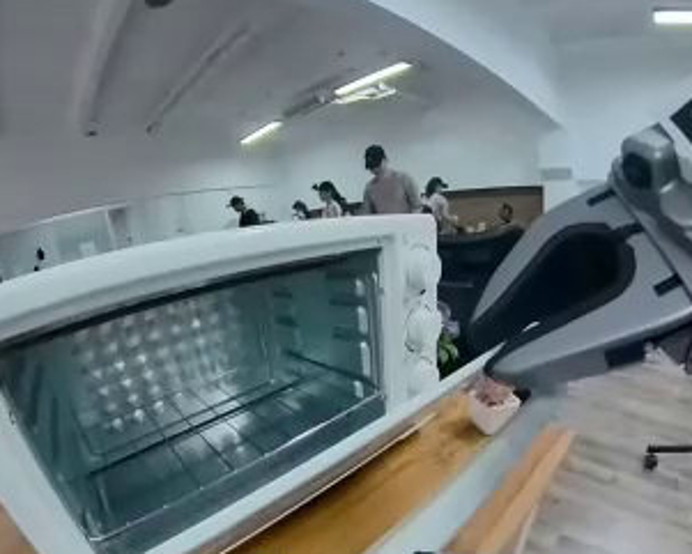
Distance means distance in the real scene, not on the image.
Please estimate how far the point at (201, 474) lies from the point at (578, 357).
Approx. 38.5 cm.

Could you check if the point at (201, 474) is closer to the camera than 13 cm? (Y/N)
N.

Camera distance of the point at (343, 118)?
Approx. 550.4 cm.

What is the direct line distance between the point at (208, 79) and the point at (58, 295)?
Approx. 507.2 cm.

